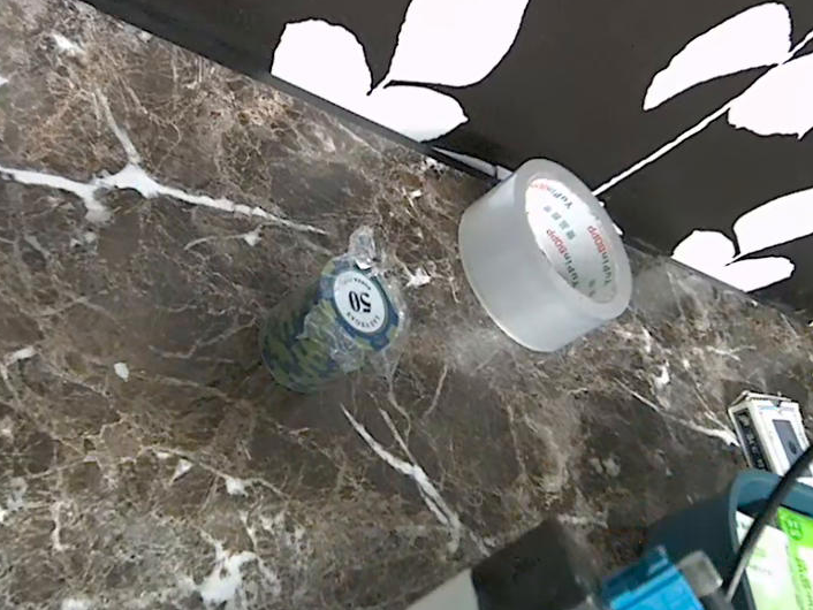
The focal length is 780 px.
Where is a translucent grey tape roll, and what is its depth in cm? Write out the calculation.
Location: (510, 267)
Edge pixels: (498, 184), (589, 331)
Apparent size = √((589 - 498)² + (331 - 184)²) = 173 px
Physical size ≈ 9.3 cm
Depth = focal length × physical size / apparent size = 780 × 9.3 / 173 = 41.9 cm
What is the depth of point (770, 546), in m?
0.40
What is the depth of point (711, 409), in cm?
55.6
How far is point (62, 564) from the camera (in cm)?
25.5
